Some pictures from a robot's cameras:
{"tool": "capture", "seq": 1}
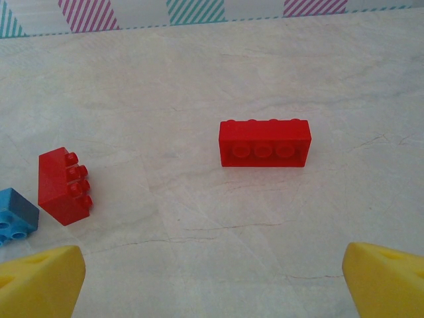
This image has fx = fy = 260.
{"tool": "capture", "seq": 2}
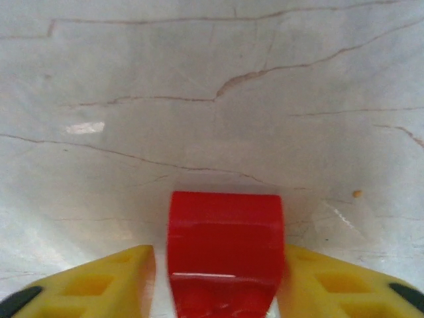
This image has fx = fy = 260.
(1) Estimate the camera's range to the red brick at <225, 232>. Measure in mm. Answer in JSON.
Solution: {"estimate_mm": 67}
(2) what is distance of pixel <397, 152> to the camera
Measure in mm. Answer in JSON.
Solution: {"estimate_mm": 63}
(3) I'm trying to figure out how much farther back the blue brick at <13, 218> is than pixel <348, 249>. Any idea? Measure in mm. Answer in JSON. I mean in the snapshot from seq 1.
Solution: {"estimate_mm": 82}
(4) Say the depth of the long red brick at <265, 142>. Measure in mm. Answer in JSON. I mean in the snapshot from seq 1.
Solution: {"estimate_mm": 183}
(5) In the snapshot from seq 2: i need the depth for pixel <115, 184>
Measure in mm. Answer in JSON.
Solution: {"estimate_mm": 75}
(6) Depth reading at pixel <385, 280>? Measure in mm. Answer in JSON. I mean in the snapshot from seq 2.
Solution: {"estimate_mm": 64}
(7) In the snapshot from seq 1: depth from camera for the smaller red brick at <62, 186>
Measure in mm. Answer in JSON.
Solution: {"estimate_mm": 173}
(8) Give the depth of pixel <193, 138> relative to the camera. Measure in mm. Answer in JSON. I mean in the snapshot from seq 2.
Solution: {"estimate_mm": 63}
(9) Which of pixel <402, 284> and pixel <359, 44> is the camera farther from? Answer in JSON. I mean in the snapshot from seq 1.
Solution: {"estimate": "pixel <359, 44>"}
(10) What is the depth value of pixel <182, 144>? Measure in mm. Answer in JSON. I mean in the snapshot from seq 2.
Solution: {"estimate_mm": 65}
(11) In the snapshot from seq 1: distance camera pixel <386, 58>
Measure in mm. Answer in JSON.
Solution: {"estimate_mm": 280}
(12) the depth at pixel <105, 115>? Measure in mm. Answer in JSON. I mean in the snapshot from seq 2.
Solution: {"estimate_mm": 60}
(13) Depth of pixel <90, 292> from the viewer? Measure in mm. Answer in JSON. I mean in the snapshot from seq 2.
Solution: {"estimate_mm": 72}
